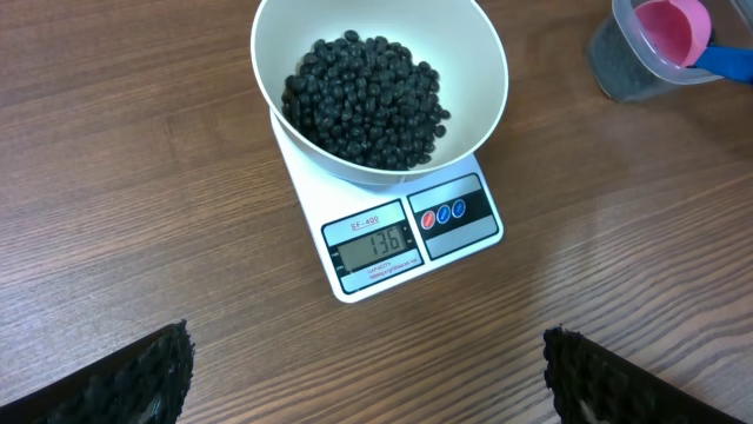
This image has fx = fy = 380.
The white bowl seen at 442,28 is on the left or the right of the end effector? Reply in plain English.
The white bowl is positioned to the gripper's right.
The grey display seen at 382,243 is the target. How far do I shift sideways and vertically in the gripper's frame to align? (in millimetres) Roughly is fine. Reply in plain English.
To line the gripper up with the grey display seen at 382,243 in its own frame, it should move 4 millimetres to the right and 78 millimetres down.
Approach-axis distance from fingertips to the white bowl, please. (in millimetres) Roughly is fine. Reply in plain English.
Along the gripper's pointing direction, the white bowl lies ahead of the fingertips by 258 millimetres.
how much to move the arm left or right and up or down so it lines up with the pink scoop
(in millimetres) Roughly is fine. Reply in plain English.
In the wrist camera view, aligning the jaws with the pink scoop takes a move of 272 millimetres to the right and 79 millimetres up.
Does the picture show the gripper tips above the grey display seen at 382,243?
No.
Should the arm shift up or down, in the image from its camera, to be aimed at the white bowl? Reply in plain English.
Pointing the TCP at the white bowl means moving it in the image up.
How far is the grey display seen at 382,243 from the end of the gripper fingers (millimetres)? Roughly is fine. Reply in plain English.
The distance from the fingertips to the grey display seen at 382,243 is 200 millimetres.
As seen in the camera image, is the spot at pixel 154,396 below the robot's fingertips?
Yes.
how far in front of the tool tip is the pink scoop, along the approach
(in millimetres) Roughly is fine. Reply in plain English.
Measured along the approach axis, the fingertips are short of the pink scoop by 318 millimetres.
